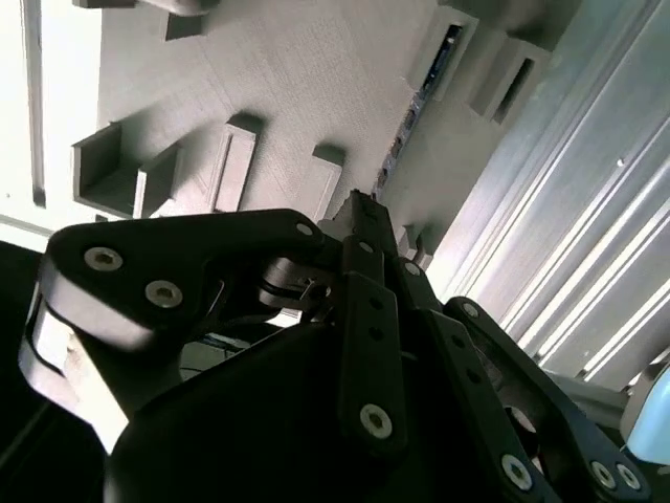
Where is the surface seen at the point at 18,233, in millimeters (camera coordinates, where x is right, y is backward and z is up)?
(-212, -276, 10)

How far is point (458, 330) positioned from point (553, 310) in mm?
213

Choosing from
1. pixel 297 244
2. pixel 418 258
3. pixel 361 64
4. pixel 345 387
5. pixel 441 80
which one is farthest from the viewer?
pixel 418 258

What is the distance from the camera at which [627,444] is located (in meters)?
0.289

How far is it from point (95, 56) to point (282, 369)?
21.5 centimetres

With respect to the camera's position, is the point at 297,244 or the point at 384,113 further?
the point at 384,113

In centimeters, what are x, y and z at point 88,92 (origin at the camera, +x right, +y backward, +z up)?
(-13.3, -22.3, 8.4)

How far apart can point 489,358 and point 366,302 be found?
4.3cm

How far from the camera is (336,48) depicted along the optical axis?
0.651ft

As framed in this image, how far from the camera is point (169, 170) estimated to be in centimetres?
22.7

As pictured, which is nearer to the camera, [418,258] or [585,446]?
[585,446]

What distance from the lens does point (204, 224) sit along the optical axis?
0.098 metres

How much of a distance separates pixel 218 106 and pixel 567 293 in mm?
244

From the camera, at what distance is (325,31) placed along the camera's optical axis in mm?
195

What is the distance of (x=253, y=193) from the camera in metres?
0.242

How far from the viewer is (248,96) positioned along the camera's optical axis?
213mm

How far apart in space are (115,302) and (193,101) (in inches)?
6.83

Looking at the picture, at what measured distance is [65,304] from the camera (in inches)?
2.81

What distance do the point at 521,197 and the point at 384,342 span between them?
0.188 m

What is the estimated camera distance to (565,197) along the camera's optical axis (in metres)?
0.236

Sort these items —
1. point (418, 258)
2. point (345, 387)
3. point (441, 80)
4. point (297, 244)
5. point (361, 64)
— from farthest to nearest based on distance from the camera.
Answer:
1. point (418, 258)
2. point (361, 64)
3. point (441, 80)
4. point (297, 244)
5. point (345, 387)

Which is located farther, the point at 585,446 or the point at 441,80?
the point at 441,80

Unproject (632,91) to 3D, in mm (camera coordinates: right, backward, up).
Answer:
(150, -205, 78)
